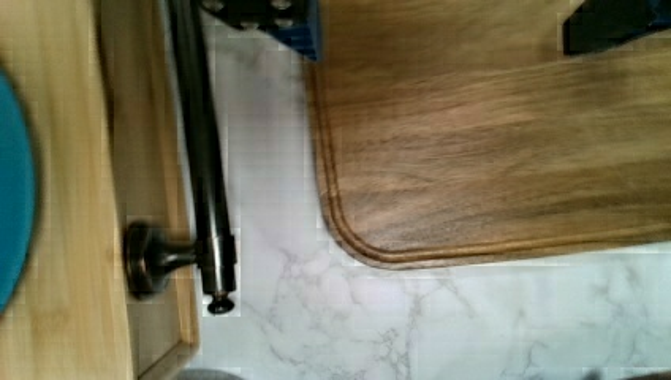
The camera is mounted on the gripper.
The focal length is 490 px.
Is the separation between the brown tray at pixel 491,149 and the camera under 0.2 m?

no

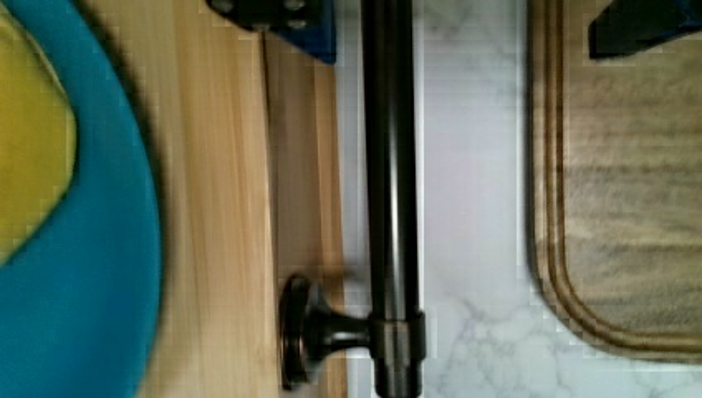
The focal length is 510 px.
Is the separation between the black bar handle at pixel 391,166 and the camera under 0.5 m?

yes

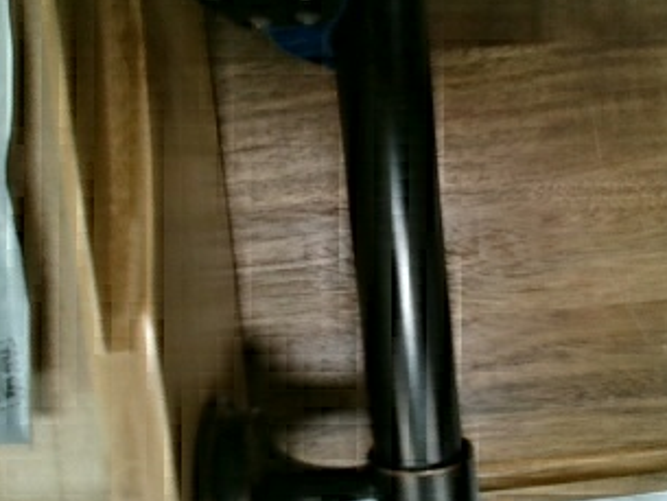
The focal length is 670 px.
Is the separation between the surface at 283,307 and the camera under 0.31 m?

yes

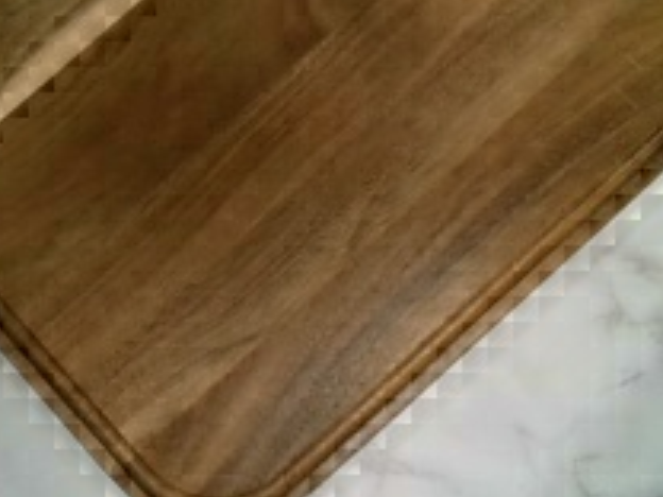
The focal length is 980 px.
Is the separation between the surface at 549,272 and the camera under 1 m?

yes

